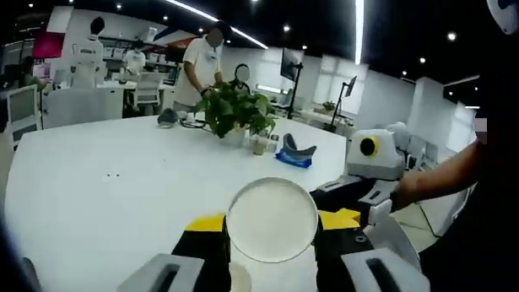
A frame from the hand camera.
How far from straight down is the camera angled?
About 70 deg
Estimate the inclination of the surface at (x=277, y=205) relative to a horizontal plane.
About 33 deg
